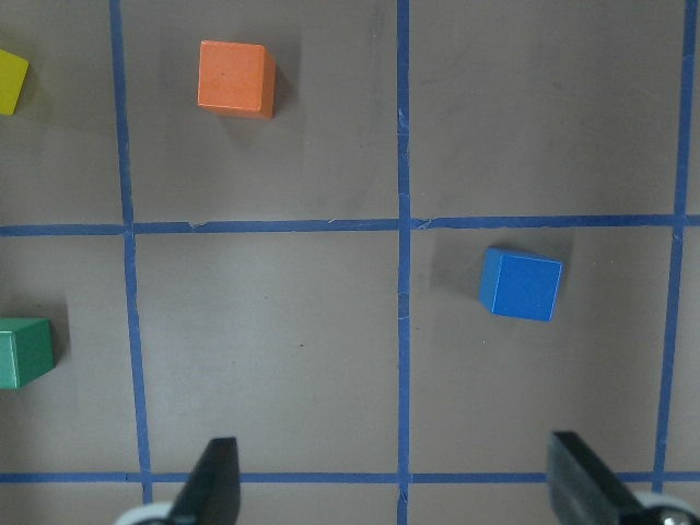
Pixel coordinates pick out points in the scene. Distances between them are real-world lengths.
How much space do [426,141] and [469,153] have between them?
0.039 meters

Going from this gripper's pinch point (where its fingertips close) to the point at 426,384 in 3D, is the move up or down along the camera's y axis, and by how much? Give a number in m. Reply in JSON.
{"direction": "down", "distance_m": 0.054}

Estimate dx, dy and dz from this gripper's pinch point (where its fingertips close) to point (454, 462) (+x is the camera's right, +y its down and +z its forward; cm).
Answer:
(8.3, 12.8, 31.4)

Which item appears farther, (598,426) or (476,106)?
(598,426)

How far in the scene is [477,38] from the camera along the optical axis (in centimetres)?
42.0

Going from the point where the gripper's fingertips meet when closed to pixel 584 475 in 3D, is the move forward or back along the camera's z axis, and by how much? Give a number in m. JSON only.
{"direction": "back", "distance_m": 0.039}

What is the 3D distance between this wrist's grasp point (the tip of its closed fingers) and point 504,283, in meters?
0.263

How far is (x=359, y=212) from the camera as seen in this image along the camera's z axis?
444mm

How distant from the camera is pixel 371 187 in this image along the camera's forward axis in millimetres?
440

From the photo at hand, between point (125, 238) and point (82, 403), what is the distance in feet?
0.534

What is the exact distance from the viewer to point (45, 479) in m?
0.489

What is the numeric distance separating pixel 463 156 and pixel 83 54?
0.335m

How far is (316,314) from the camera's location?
45.8 centimetres

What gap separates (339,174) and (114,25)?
0.227 metres

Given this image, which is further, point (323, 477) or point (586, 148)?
point (323, 477)

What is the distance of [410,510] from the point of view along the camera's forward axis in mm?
482

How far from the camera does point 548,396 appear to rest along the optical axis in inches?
18.19

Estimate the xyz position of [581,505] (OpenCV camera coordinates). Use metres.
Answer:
(0.056, 0.059, 0.123)

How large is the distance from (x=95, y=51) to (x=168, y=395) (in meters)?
0.309

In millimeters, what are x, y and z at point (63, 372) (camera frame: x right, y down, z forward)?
(-268, 102, 472)

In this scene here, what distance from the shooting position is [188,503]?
0.368 feet

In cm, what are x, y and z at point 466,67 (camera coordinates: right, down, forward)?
(9.5, -16.3, 42.4)

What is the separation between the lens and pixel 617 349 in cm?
45.4

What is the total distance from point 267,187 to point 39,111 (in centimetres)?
20.8

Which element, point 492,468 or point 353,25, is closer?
point 353,25
